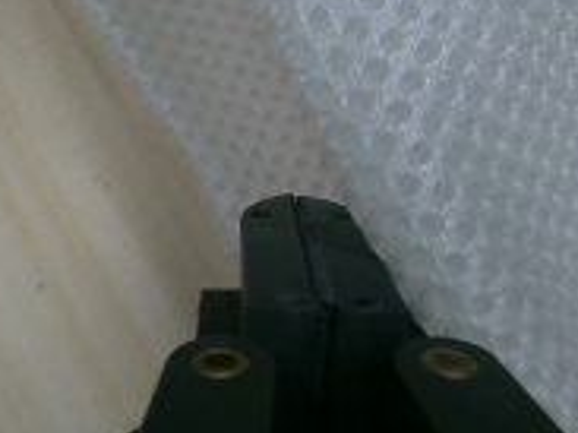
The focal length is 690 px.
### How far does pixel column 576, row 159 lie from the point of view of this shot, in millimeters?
103 mm.

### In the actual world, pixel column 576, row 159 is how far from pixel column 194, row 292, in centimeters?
Close to 6.5 cm.

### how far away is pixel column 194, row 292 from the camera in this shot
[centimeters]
That's 12.2 cm.

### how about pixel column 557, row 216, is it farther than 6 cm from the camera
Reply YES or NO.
YES

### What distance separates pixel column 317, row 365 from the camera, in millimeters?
The camera is 72 mm from pixel column 317, row 365.

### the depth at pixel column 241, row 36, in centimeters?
About 10.3 cm.

